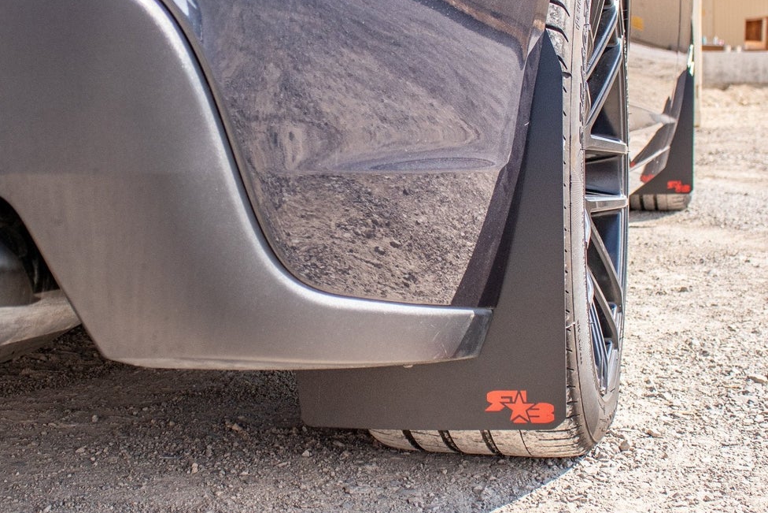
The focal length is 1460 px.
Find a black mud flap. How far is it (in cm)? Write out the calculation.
Position in the image: (513, 328)
Endpoints: (418, 427), (560, 65)
Apparent size = sqrt((560 - 418)^2 + (427 - 65)^2) = 389 px
Real size: about 54.2 cm
Distance from the camera = focal length * real size / apparent size = 1460 * 54.2 / 389 = 203.4 cm
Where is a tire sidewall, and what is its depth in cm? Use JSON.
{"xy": [577, 210], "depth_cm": 209.4}
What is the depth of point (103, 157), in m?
1.672
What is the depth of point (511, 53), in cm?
200.3
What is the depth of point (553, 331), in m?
2.023
